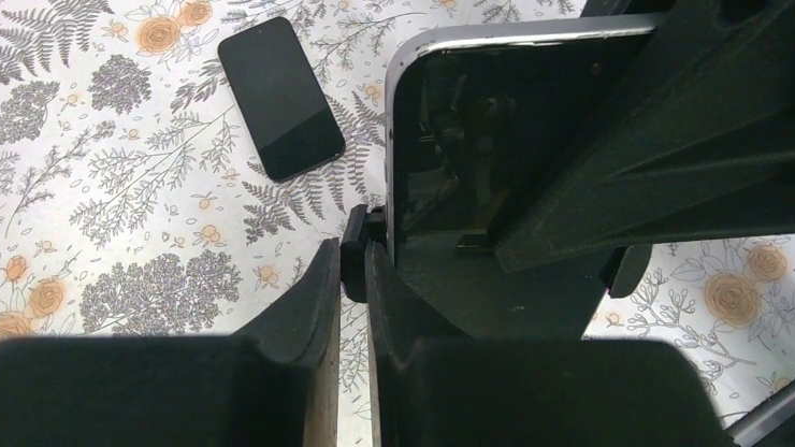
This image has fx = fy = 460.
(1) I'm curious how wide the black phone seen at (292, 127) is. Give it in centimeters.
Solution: 7.1
